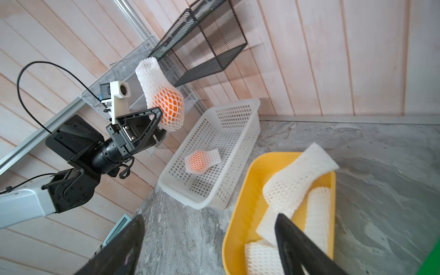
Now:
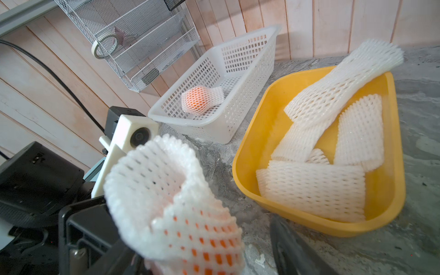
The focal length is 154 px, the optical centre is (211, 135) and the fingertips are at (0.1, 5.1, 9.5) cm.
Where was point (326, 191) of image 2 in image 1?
out of view
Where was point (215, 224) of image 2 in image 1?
out of view
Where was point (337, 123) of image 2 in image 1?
[306, 204]
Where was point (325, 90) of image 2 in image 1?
[288, 183]
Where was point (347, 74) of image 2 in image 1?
[301, 174]
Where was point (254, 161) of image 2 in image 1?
[243, 234]
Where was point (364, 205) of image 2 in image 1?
out of view
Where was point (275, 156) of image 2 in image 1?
[258, 233]
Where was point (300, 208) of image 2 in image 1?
out of view
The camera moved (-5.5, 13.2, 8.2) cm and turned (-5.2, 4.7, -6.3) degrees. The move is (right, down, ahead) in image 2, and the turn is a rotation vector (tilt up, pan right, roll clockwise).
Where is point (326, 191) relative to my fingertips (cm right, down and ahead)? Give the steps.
Match in image 1: out of view, so can't triangulate
Estimated depth ≈ 18.2 cm
Right of the camera ≈ 13.7 cm
Down from the camera ≈ 6.2 cm
From the fingertips = (right, down, depth) - fingertips = (13.7, 6.2, 18.2) - (0.1, 5.1, 9.5) = (13.6, 1.1, 8.7) cm
Would the fingertips close on that exact spot? no
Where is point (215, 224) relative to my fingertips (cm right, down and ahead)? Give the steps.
Match in image 1: out of view, so can't triangulate
Estimated depth ≈ 7.8 cm
Right of the camera ≈ 0.2 cm
Down from the camera ≈ 4.2 cm
From the fingertips = (right, down, depth) - fingertips = (0.2, 4.2, 7.8) - (0.1, 5.1, 9.5) = (0.1, -0.9, -1.7) cm
Would the fingertips close on that exact spot? maybe
